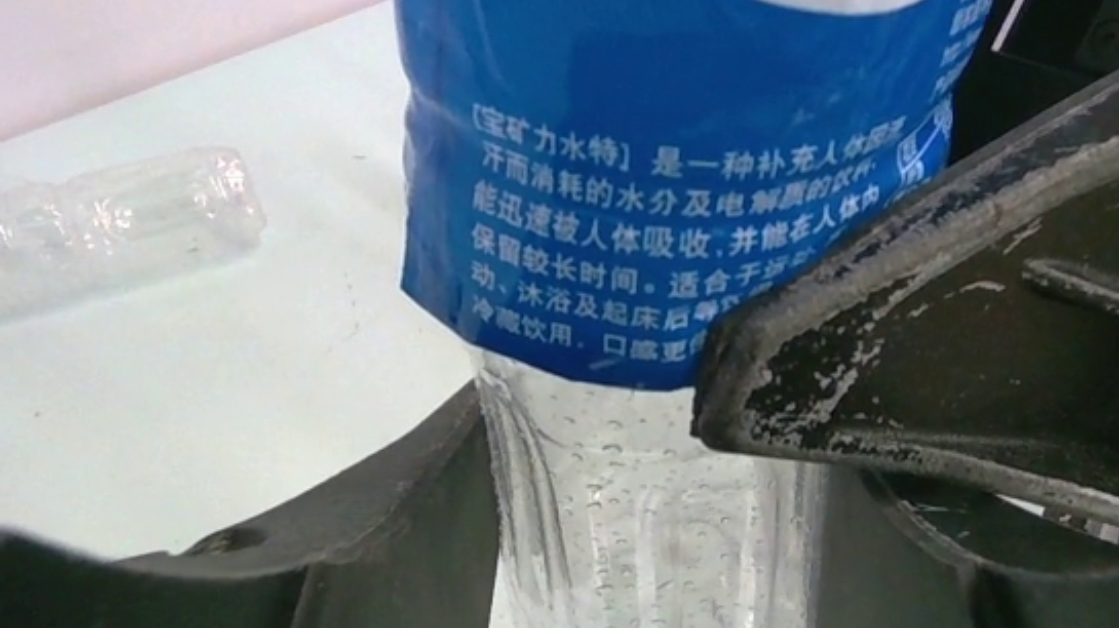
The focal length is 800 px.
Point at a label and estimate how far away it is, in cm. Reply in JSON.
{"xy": [690, 21], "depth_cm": 6.0}
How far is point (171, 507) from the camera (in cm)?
38.6
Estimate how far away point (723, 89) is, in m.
0.062
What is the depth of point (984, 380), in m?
0.084
